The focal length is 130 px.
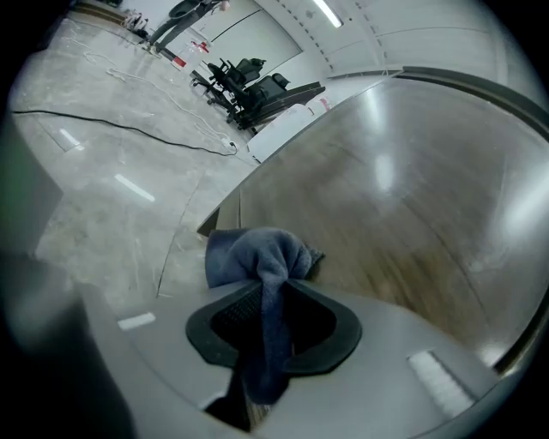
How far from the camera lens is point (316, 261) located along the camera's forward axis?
0.105 metres

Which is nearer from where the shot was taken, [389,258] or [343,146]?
[389,258]

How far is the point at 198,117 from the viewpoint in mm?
793

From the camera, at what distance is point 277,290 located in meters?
0.089

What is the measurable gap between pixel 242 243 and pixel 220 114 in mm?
2069

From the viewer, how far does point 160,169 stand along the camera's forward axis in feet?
1.105

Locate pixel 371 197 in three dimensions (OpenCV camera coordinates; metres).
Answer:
(0.076, -0.014, 0.088)

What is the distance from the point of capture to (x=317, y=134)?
0.185 metres

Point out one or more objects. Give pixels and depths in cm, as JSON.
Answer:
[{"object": "blue cloth", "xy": [258, 258], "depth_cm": 9.8}]

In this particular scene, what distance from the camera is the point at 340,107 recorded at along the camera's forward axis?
18.6 centimetres

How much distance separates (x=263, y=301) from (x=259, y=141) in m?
1.568

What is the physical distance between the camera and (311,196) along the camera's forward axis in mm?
130

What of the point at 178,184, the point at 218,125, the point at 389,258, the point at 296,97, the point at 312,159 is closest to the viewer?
the point at 389,258

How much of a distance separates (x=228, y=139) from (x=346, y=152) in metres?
1.121

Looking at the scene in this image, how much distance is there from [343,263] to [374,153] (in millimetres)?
111

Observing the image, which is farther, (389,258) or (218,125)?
(218,125)

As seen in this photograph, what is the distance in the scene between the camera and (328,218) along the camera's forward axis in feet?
0.347

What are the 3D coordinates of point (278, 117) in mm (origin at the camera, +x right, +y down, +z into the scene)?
(23, -1178, 1314)
